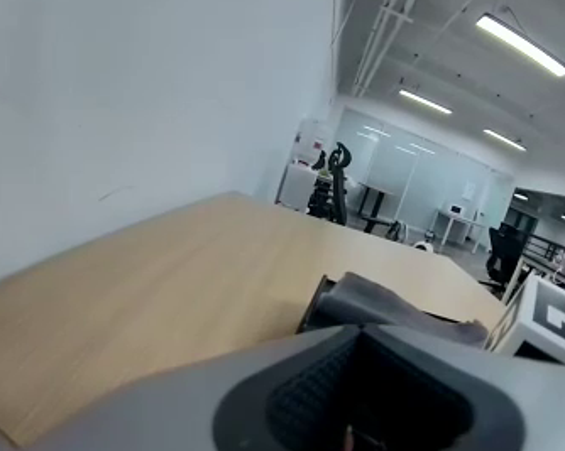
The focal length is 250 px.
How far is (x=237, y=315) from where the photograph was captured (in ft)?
1.25

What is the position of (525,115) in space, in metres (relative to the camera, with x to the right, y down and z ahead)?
(4.523, -2.118, 3.165)

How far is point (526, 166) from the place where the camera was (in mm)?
3396

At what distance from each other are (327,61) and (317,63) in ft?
1.74

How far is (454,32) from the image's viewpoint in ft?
8.03

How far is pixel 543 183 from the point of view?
3194 millimetres

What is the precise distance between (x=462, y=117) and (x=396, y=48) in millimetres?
1818

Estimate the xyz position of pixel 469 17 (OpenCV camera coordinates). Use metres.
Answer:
(2.202, -2.692, 2.037)

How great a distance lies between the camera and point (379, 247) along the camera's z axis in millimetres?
874

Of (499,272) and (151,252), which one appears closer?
(151,252)

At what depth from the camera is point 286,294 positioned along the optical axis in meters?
0.46

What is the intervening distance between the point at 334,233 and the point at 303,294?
0.46 metres

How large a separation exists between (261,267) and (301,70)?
149.9cm

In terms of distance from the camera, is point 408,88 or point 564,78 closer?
point 564,78

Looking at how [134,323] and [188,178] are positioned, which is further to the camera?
[188,178]

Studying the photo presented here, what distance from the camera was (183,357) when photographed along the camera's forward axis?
0.937 feet

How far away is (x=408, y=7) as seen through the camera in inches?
68.41

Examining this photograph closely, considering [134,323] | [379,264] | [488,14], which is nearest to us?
[134,323]

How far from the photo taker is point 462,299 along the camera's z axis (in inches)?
21.97

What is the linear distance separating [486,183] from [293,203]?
3.94 meters

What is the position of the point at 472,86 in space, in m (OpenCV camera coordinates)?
(3.394, -2.610, 3.427)

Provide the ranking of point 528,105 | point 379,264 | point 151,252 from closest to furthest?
point 151,252 < point 379,264 < point 528,105

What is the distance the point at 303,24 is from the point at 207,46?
893mm
